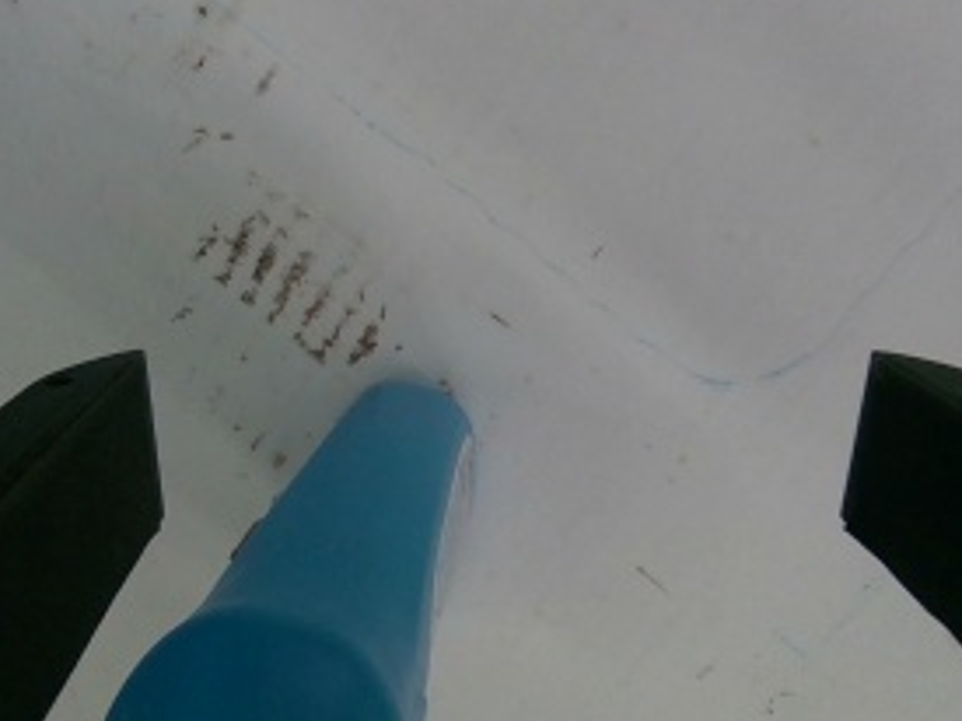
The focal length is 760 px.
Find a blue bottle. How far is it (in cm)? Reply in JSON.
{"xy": [285, 680], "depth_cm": 11.3}
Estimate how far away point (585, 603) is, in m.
0.273
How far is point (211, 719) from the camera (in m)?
0.111
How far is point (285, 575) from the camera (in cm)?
13.2
